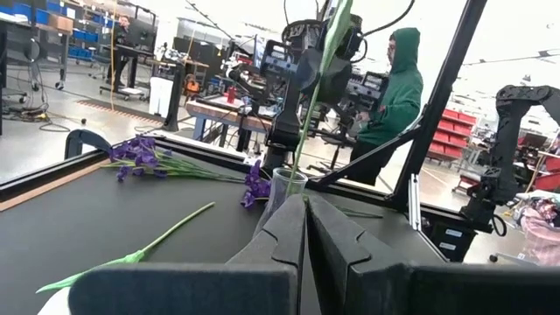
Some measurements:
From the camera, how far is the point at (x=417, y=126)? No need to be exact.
approx. 75 centimeters
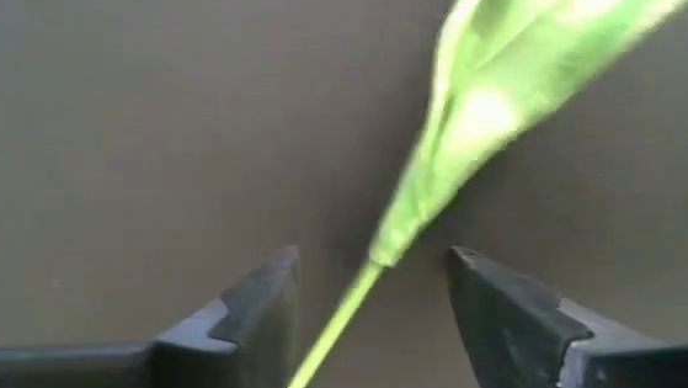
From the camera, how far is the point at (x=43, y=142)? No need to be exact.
approx. 14 centimeters
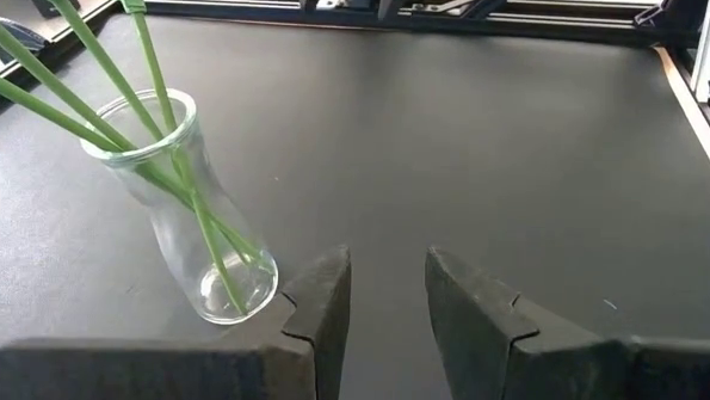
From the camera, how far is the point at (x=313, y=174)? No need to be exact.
approx. 33 centimeters
